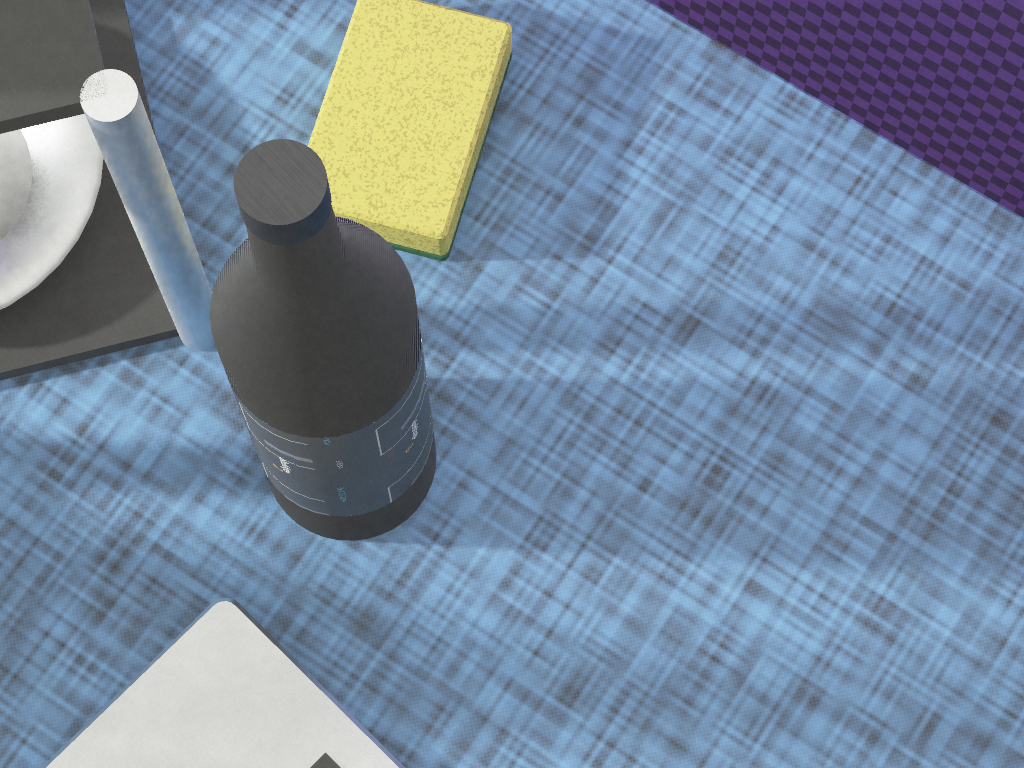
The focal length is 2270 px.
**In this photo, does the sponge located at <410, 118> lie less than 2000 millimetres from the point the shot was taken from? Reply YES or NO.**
YES

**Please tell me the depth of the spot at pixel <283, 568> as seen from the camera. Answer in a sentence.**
That's 994 millimetres.

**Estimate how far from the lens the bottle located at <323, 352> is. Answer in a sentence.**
The depth is 802 millimetres.

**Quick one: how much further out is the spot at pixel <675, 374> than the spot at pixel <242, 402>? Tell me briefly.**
By about 161 millimetres.

